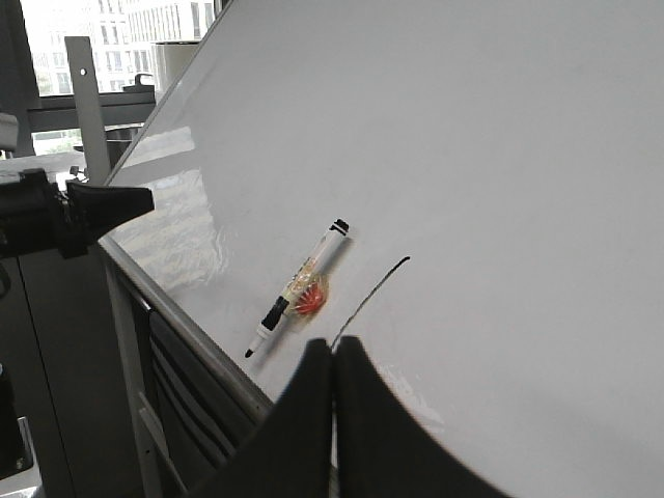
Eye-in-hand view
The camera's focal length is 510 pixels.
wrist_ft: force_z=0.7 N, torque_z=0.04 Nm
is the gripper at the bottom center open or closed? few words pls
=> Looks closed
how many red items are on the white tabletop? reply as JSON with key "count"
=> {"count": 1}
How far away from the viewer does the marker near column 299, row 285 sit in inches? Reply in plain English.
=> About 16.8 in.
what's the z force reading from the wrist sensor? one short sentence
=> The wrist sensor reads a z force of 0.7 N.
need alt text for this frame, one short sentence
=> A white and black marker lies beside a small red item on a white table, with dark robot grippers in view.
